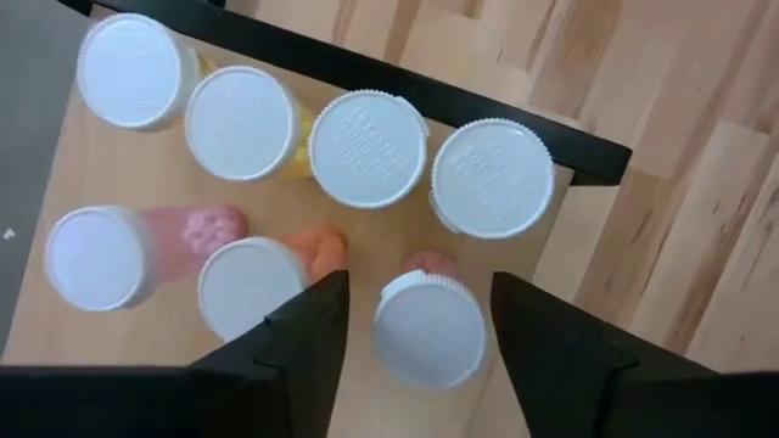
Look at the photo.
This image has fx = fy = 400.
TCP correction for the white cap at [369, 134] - Left by 1.5 cm, then up by 4.4 cm.
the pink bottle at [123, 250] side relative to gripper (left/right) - Left.
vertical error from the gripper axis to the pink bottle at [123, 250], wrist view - Up by 1.6 cm.
